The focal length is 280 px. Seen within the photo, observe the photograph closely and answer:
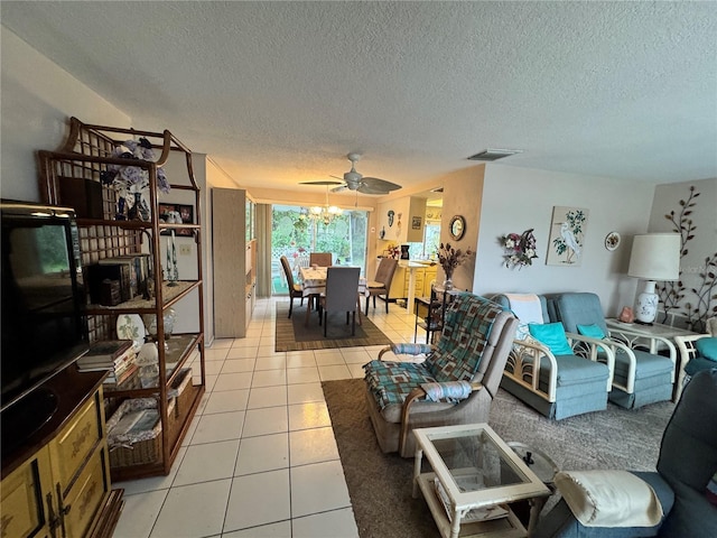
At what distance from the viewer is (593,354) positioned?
8.51ft

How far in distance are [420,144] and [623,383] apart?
9.06ft

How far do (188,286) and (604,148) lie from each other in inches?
139

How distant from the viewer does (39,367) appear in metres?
0.98

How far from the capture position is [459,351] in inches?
81.1

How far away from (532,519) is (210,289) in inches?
140

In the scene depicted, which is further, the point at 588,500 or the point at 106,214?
the point at 106,214

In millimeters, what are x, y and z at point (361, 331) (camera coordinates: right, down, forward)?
(42, 937, 4199)

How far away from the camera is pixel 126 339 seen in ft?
5.79

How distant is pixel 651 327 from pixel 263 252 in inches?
244

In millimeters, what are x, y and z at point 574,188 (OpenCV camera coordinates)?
(2584, -960, 3340)

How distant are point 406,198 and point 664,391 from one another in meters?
4.02

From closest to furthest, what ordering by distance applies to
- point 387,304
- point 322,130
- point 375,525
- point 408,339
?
point 375,525 < point 322,130 < point 408,339 < point 387,304

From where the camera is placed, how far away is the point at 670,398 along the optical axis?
2.61 m

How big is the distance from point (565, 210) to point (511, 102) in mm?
2291

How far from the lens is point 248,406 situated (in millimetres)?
2307

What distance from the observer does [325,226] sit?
6.52 metres

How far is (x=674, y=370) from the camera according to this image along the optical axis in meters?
2.72

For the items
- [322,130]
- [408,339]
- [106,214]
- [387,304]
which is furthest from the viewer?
[387,304]

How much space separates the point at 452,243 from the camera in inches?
144

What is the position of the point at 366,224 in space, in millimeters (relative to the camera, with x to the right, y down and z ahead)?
(202, -1064, 6703)

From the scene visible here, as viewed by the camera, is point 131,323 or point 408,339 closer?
point 131,323

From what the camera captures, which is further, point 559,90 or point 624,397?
point 624,397
